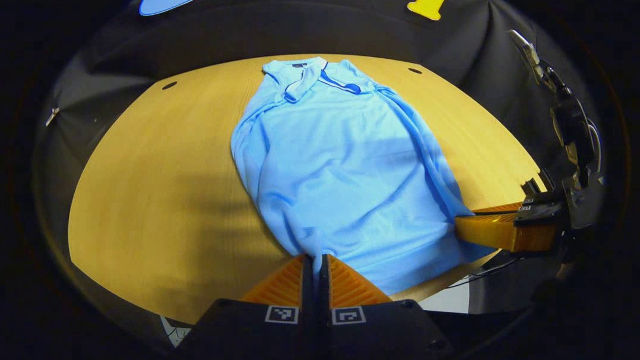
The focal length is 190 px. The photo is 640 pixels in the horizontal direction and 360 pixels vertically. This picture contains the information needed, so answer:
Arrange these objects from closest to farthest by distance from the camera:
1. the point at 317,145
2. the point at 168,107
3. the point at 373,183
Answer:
1. the point at 373,183
2. the point at 317,145
3. the point at 168,107

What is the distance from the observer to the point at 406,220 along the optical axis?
173mm

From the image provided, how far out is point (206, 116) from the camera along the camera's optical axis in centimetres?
27.1

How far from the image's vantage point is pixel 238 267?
5.52 inches

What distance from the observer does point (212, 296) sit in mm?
117

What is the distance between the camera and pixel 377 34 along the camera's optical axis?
458 millimetres

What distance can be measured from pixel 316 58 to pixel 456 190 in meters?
0.519

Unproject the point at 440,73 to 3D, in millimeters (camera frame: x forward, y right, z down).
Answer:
(598, 552, -539)

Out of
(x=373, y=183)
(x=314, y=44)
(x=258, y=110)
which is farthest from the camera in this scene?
(x=314, y=44)

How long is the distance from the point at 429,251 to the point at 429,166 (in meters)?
0.123

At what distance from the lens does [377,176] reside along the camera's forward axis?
20.9 cm

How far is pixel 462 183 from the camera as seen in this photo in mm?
210

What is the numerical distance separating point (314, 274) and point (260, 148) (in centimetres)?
17.7

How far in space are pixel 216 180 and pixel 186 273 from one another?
0.405ft

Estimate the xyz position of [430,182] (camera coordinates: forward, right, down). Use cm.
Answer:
(20.5, 13.5, 0.4)

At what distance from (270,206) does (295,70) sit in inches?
15.51

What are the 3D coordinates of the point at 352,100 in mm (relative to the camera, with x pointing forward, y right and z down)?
(308, 58, -160)

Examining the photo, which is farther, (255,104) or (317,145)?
(255,104)

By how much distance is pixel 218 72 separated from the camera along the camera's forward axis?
1.339ft

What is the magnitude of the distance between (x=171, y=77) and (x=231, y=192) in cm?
65.5

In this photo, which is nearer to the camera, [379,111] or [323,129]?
[323,129]

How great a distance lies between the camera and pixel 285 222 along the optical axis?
0.161 metres

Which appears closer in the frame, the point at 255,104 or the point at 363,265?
the point at 363,265
